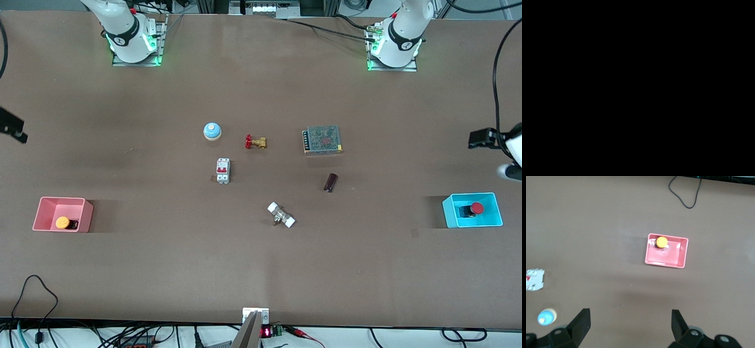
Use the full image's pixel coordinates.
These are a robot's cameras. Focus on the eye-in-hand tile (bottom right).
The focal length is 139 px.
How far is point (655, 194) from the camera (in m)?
0.556
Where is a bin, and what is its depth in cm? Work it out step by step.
Location: (674, 253)
Edges: (646, 248), (686, 253)
Size in pixels = √((686 − 646)² + (253 − 248)²) = 40 px
Physical size ≈ 15.2 cm
Depth = focal length × physical size / size in pixels = 139 × 15.2 / 40 = 52.8 cm
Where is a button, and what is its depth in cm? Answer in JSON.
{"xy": [661, 242], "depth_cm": 49.0}
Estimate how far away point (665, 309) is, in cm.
58.3
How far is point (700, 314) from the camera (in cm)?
58.4
